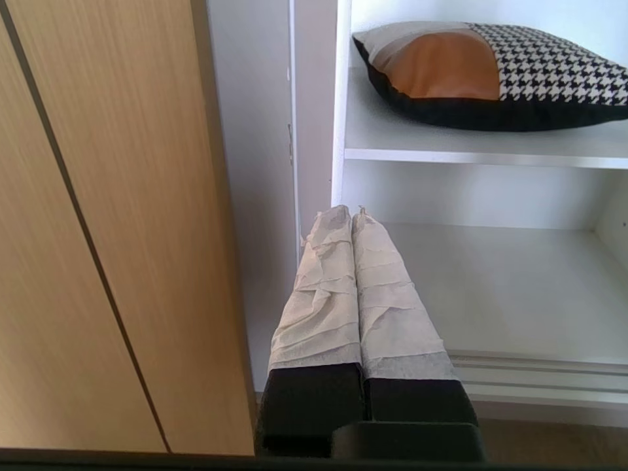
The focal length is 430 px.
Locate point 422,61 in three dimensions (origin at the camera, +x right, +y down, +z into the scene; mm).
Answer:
(147, -236, 590)

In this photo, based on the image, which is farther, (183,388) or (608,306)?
(608,306)

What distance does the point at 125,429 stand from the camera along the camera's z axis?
2.128 feet

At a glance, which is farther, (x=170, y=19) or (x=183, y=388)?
(x=183, y=388)

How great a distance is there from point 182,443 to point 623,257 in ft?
3.57

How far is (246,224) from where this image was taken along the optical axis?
1.793 ft

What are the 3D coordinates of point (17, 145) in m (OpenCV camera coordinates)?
(-0.236, -0.072, 0.336)

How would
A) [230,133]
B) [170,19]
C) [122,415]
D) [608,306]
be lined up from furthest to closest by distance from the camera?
[608,306] → [122,415] → [230,133] → [170,19]

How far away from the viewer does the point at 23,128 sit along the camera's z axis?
0.33 metres

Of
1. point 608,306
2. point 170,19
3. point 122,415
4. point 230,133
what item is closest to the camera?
point 170,19

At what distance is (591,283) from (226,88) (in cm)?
99.6

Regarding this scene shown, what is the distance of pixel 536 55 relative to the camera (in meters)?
0.63

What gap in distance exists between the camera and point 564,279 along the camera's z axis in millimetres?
1038

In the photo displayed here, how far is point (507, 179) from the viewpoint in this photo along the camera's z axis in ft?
3.71

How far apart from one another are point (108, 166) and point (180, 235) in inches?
3.42

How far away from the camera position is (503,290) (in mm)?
1003

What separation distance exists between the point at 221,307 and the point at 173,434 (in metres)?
0.33

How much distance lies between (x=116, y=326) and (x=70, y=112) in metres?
0.27

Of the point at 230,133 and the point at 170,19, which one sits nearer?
the point at 170,19

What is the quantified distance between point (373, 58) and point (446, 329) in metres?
0.56

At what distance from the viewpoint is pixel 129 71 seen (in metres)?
0.30

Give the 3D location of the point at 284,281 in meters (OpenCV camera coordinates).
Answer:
(-0.043, 0.066, 0.611)

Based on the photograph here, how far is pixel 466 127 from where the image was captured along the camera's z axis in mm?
629
